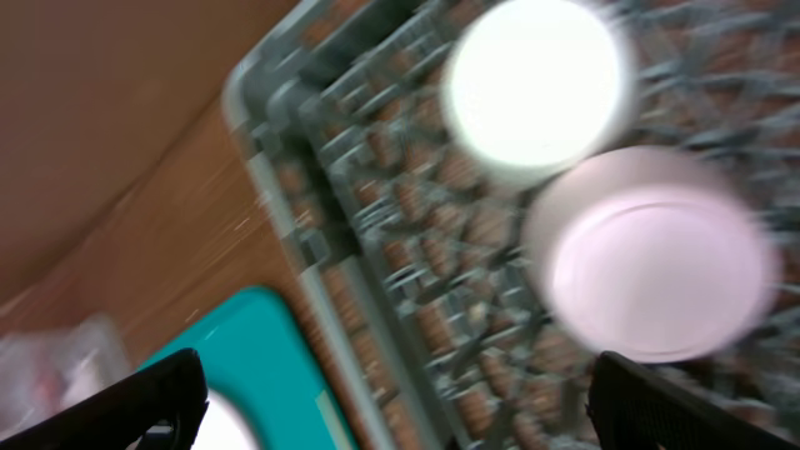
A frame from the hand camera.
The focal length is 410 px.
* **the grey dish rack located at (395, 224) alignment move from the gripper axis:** 0.2 centimetres left; 7.7 centimetres down
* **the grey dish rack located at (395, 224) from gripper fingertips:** 26.3 centimetres
